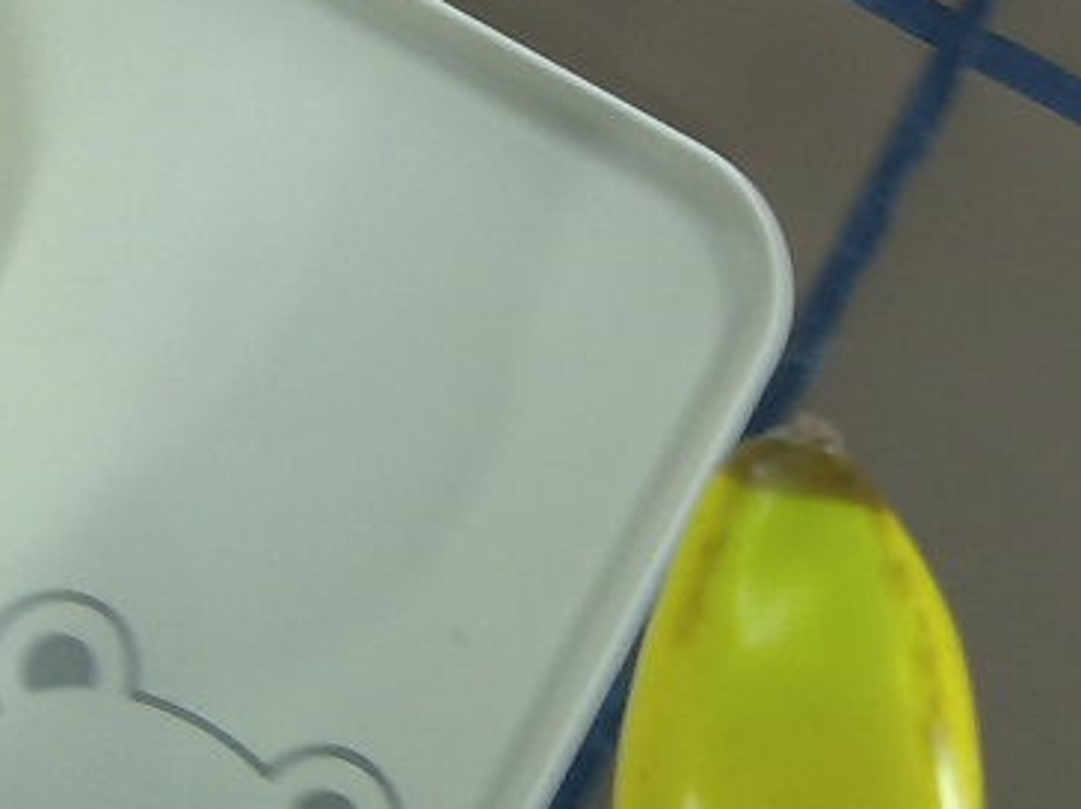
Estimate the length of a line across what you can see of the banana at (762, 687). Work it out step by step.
Real span ≈ 3.9 cm
Opposite edges: (632, 687), (969, 687)
Apparent span = 969 - 632 = 337 px
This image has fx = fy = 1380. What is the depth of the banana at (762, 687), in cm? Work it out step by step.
Depth = focal length × real span / apparent span = 1380 × 3.9 / 337 = 16.0 cm
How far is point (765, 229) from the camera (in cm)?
31.4
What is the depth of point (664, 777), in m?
0.151
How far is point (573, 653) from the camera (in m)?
0.307
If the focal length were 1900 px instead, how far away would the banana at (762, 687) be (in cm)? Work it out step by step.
Depth = focal length × real span / apparent span = 1900 × 3.9 / 337 = 22.0 cm
